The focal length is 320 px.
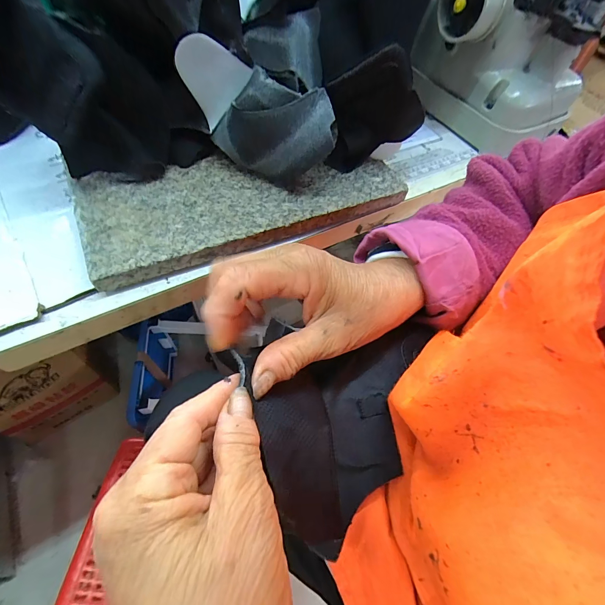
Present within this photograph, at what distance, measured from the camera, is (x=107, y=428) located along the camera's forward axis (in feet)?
3.056

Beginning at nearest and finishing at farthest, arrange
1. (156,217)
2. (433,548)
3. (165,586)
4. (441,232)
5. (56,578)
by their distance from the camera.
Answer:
1. (165,586)
2. (433,548)
3. (441,232)
4. (156,217)
5. (56,578)

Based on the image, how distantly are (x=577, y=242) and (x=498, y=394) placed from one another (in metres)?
0.088

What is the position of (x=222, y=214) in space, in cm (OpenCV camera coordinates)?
(-9.3, -10.2, 37.3)

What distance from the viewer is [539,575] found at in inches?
4.46

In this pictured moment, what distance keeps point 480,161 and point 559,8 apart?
0.350 metres

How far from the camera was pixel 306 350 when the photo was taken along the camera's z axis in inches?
7.14

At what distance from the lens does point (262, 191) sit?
401 mm

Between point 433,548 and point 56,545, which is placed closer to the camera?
point 433,548

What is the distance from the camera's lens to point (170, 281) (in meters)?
0.352

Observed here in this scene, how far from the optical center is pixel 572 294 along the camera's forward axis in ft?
0.331

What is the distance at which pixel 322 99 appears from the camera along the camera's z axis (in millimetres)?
350

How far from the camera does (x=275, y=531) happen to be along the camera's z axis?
11.5cm

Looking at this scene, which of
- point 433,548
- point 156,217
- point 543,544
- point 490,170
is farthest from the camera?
point 156,217

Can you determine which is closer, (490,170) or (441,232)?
(441,232)

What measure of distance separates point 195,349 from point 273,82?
0.864 m

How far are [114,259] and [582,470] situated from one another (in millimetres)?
373

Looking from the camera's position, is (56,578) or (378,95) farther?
(56,578)

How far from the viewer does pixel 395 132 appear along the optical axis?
0.431 metres

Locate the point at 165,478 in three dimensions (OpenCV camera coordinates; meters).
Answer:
(-0.050, 0.064, 0.117)

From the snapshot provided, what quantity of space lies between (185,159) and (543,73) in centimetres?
54.6

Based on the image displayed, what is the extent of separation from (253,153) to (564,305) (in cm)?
35.4

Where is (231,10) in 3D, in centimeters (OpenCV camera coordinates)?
(-7.3, -30.2, 33.3)
